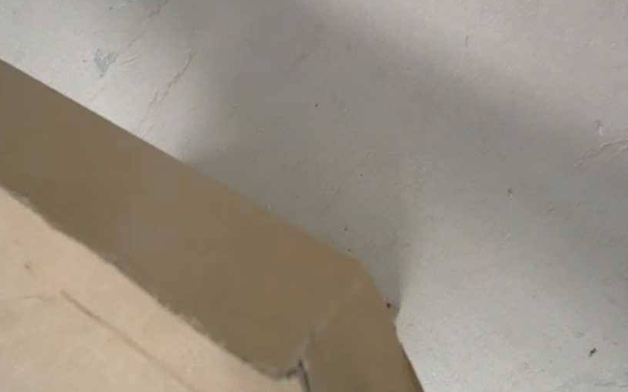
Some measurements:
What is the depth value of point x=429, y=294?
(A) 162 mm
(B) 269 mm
B
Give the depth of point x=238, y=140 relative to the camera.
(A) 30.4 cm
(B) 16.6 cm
A
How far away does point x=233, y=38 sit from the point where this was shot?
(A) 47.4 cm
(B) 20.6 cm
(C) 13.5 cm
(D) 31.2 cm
D
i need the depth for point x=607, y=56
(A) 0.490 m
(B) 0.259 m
B
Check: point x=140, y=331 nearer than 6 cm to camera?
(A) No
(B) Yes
A
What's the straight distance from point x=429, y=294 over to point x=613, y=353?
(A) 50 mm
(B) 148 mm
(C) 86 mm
C
